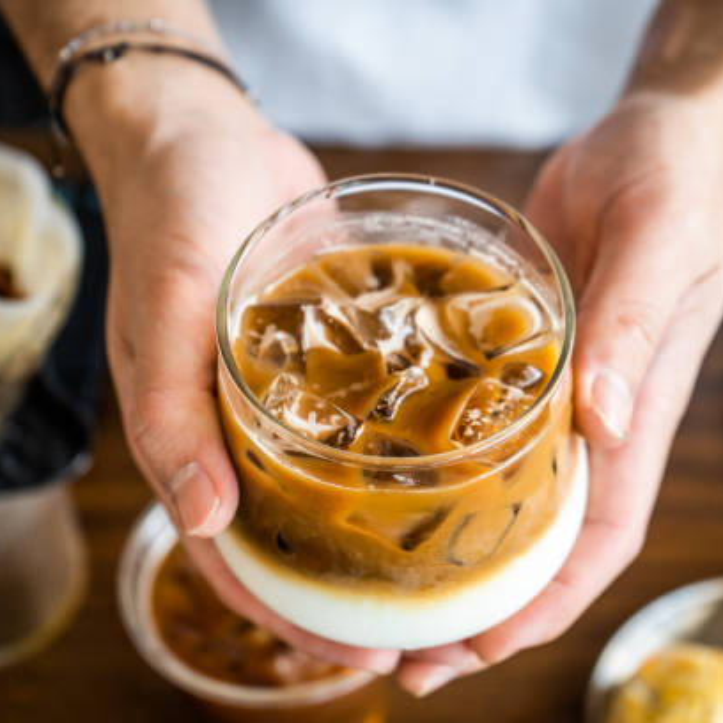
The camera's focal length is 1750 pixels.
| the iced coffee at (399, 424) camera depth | 15.5 in |
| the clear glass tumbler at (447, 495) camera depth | 15.0 in |
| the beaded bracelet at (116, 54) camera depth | 21.1 in |
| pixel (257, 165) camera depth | 19.7 in |
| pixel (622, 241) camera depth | 18.6 in |
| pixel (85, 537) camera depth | 23.3 in |
